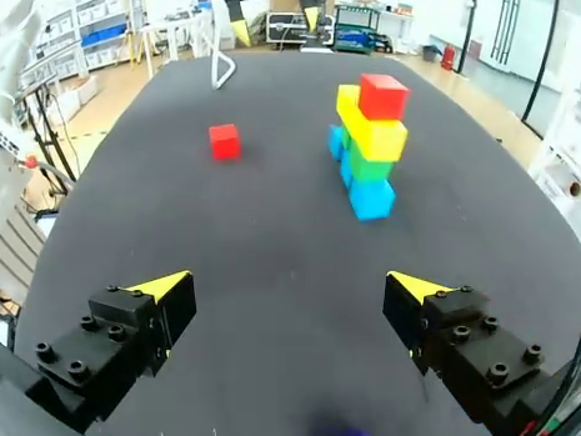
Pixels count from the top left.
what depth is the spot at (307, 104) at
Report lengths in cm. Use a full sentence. From the viewpoint of this photo, the spot at (307, 104) is 39.5 cm away.
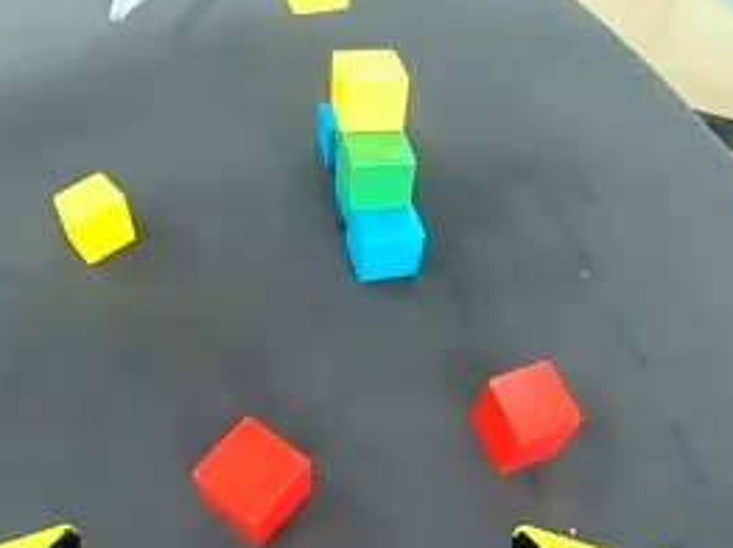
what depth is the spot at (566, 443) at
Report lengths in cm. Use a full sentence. From the viewpoint of this photo, the spot at (566, 443) is 24.1 cm away.
